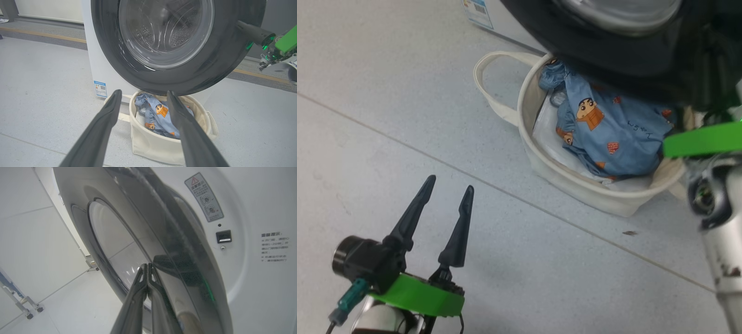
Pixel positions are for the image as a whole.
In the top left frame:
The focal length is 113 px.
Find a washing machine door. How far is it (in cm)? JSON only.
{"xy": [104, 46], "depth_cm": 46.9}
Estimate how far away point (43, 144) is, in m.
0.485
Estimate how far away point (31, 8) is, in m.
1.349
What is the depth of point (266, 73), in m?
1.224
